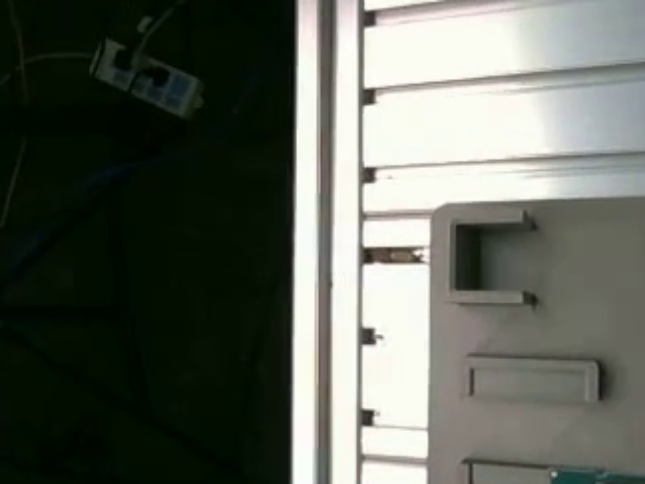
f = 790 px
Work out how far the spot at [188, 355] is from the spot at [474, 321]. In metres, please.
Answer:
0.981 metres
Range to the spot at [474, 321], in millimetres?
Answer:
352 millimetres
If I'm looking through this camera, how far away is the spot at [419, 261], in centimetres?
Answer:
37.1 centimetres
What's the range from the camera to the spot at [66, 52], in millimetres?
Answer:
1408 millimetres
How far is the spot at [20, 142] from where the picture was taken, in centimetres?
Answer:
142.6 centimetres
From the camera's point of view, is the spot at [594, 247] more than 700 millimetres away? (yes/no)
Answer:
no
